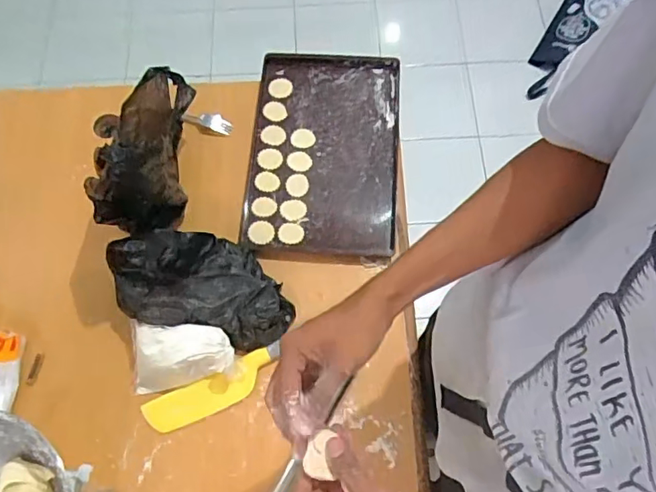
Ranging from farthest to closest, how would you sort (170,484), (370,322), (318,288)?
1. (318,288)
2. (170,484)
3. (370,322)

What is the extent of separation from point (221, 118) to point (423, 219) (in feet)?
3.107

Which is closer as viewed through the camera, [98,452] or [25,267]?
[98,452]

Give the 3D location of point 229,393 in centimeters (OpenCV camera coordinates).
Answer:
(-14.0, 20.9, 74.2)

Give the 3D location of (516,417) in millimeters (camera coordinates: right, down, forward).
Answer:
(154, 141, 432)

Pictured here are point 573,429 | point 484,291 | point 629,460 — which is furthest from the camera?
point 484,291

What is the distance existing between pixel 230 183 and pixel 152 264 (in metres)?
0.254

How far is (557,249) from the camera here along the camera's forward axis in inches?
17.50

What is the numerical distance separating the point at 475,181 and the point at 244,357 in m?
1.236

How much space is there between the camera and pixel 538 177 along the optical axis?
1.474 ft

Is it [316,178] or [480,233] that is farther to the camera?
[316,178]

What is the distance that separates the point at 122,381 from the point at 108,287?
0.462ft

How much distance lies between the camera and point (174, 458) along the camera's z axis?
0.715 m

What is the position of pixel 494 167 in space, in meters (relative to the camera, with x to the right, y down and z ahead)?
(0.575, -0.272, 1.817)

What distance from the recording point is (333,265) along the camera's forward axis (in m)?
0.809

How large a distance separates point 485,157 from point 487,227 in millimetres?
1415

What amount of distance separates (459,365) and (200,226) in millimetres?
499

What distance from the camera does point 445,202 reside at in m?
1.710

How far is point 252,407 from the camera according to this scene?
0.740 m

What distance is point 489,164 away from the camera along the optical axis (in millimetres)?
1812

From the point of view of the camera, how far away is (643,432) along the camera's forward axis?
1.025ft

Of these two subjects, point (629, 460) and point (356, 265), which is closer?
point (629, 460)

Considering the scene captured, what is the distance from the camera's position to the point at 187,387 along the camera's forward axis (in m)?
0.744
